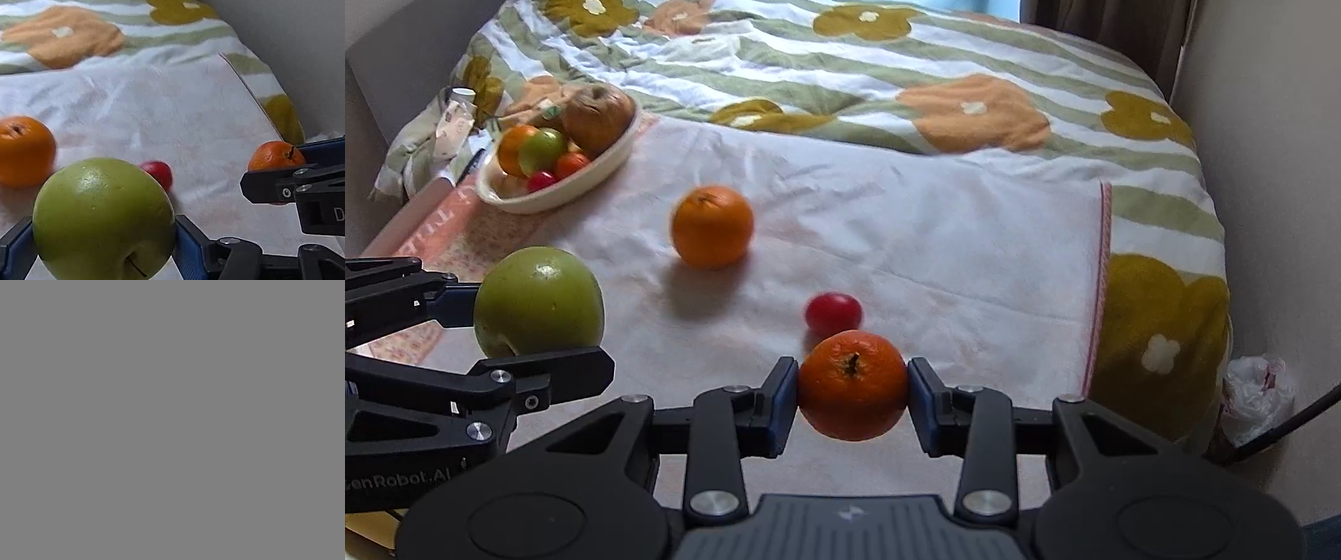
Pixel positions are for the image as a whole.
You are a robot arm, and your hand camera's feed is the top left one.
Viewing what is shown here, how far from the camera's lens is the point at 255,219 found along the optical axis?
32.4 cm

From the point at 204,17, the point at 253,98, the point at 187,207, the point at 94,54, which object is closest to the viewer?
the point at 187,207

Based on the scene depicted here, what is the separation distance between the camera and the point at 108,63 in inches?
32.32

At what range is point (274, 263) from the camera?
102 mm

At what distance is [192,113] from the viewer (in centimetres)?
41.7

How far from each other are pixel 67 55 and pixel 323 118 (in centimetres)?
66.2

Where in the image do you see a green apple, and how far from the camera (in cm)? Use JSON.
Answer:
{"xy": [103, 226], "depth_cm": 11.8}

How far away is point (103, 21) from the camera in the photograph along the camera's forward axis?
36.00 inches

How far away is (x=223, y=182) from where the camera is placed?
0.351m

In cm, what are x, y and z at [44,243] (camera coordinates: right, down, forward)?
(-4.3, 3.5, 12.2)

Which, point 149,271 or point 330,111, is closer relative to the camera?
point 149,271

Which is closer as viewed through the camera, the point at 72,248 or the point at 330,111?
the point at 72,248

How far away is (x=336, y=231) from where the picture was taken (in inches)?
5.44

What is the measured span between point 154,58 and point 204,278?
76.5 cm

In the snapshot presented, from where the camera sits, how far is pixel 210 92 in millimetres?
452

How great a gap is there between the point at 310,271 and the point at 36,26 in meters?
0.906

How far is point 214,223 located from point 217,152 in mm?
87

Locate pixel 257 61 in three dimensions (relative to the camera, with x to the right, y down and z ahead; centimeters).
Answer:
(20.3, -18.3, 87.7)
